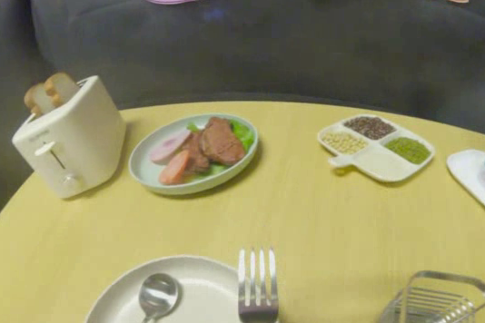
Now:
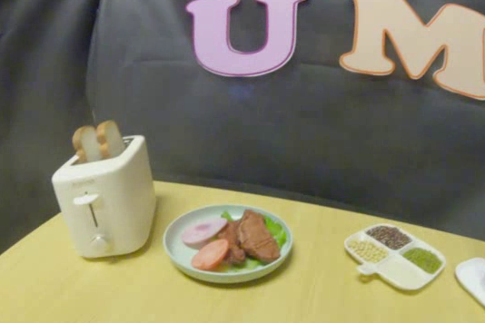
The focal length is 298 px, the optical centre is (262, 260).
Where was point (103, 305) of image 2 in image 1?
[83, 239]
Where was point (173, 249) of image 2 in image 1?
[140, 171]
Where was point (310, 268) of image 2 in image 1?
[280, 165]
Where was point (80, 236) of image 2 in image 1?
[54, 181]
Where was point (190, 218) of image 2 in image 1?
[156, 137]
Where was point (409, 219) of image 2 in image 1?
[392, 108]
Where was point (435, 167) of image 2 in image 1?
[415, 57]
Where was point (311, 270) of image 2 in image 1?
[282, 168]
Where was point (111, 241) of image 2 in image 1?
[81, 178]
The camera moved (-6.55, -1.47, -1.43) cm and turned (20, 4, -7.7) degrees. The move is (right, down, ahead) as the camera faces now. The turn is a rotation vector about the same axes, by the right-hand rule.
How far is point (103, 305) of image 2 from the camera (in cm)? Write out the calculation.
Same point in image 1: (83, 239)
Lens distortion: too large to triangulate
Depth ≈ 36.7 cm
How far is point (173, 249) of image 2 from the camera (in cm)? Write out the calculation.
Same point in image 1: (140, 171)
Lens distortion: too large to triangulate
Depth ≈ 45.9 cm
